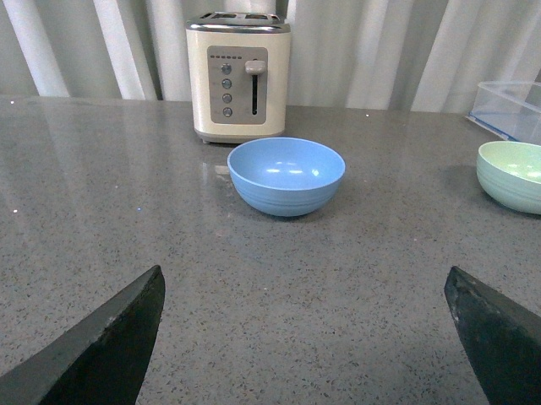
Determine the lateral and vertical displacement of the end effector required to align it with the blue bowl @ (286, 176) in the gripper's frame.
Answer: Right 14 millimeters; down 118 millimeters.
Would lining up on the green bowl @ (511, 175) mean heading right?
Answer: Yes.
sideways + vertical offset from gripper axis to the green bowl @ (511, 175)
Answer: Right 273 millimeters; down 92 millimeters.
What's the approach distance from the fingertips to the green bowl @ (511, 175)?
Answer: 278 millimeters.
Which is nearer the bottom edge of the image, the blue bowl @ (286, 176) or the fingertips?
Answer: The fingertips.
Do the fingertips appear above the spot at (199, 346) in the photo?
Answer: Yes.
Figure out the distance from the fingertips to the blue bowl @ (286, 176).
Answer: 348 millimeters.
